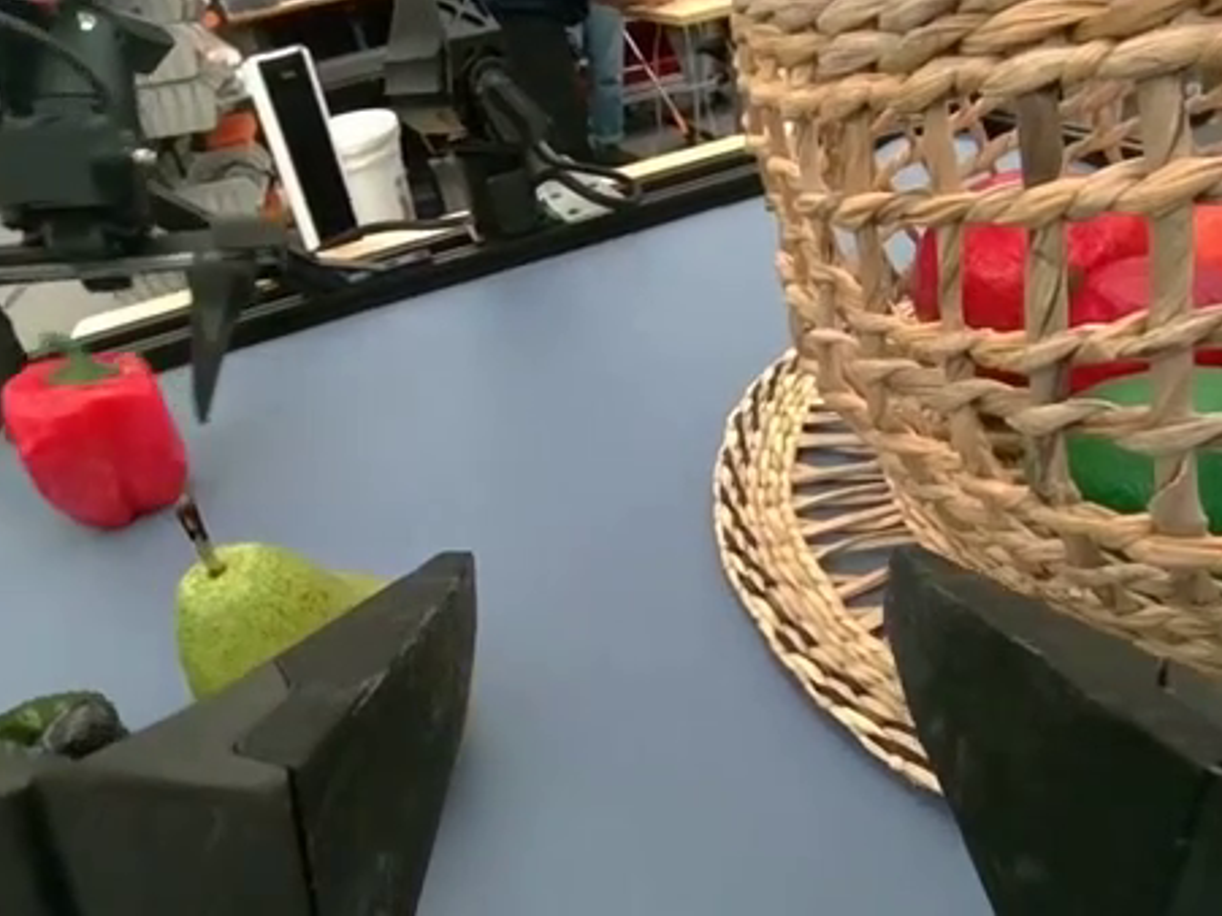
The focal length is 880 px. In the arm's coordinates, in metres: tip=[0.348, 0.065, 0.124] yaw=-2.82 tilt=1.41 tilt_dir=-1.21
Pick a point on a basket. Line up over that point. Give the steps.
Basket: at (1106, 348)
Spot straight below the gripper: below the picture
Offset right in the picture ≈ 0.079 m
Offset up in the picture ≈ 0.056 m
Picture right, in the arm's axes = (cos(yaw), sin(yaw)) = (cos(-2.82), sin(-2.82)) = (-0.949, -0.316)
Picture up, in the arm's axes = (-sin(yaw), cos(yaw)) = (0.316, -0.949)
Move = offset right × picture right + offset up × picture up = 0.079 × (-0.949, -0.316) + 0.056 × (0.316, -0.949) = (-0.057, -0.078) m
Target = tip + move = (0.348, 0.065) + (-0.057, -0.078) = (0.291, -0.013) m
Distance to move = √((-0.057)² + (-0.078)²) = 0.097 m
Lined up before the move (within 0.02 m)? 0.097 ≥ 0.02, so no
